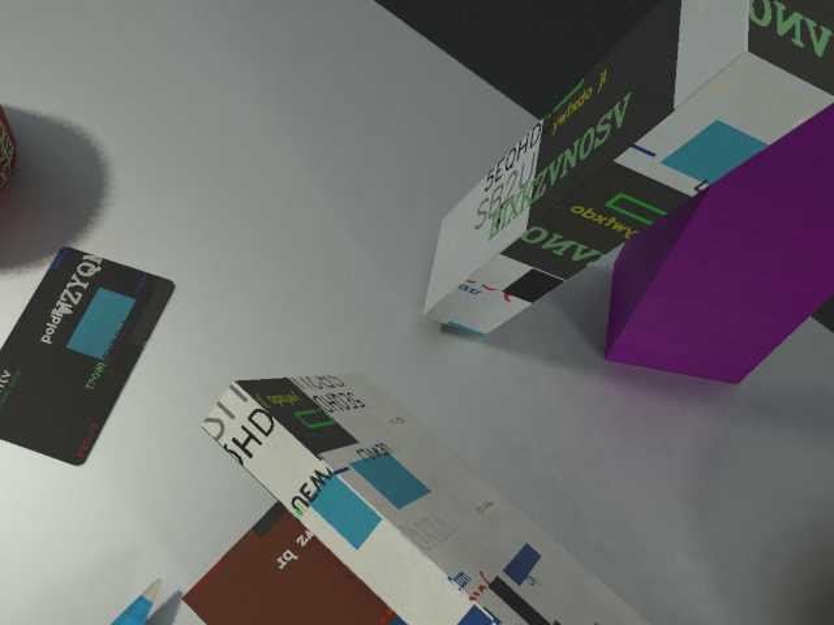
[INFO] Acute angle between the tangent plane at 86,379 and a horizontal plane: 0 deg
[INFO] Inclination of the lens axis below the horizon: 65 deg
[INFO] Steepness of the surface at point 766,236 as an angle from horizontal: 90 deg
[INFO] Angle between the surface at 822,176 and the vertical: 90 deg
